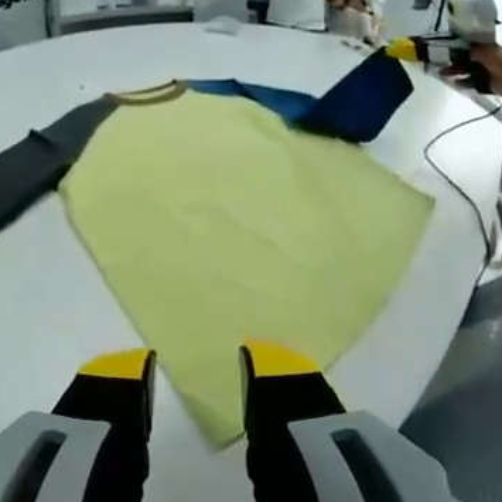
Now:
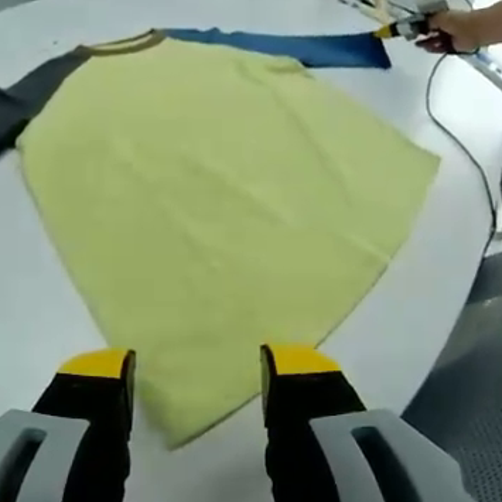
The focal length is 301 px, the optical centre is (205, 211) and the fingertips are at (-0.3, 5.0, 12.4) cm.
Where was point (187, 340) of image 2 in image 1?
[219, 362]
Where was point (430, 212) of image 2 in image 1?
[425, 249]
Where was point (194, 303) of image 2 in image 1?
[224, 332]
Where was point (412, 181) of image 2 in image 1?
[408, 222]
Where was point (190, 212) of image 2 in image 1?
[219, 255]
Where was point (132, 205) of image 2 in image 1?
[171, 249]
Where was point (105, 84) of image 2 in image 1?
[135, 133]
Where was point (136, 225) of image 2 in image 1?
[176, 266]
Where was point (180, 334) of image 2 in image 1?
[213, 357]
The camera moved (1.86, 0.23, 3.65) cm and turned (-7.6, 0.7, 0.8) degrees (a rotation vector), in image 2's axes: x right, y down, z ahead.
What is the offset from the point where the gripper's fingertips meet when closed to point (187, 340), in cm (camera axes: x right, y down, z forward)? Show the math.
In image 1: (219, 362)
Lens distortion: too large to triangulate
Estimated depth ≈ 14.3 cm
Right of the camera ≈ -0.9 cm
Down from the camera ≈ 6.5 cm
Offset = (right, down, depth) - fingertips = (-0.9, 6.5, 14.3) - (-0.3, 5.0, 12.4) = (-0.6, 1.5, 1.9) cm
Between the fingers? no
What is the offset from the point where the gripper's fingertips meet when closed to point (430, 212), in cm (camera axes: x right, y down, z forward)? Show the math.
In image 1: (425, 249)
Lens distortion: too large to triangulate
Estimated depth ≈ 22.5 cm
Right of the camera ≈ 21.2 cm
Down from the camera ≈ 0.1 cm
Offset = (right, down, depth) - fingertips = (21.2, 0.1, 22.5) - (-0.3, 5.0, 12.4) = (21.5, -4.9, 10.1) cm
Between the fingers? no
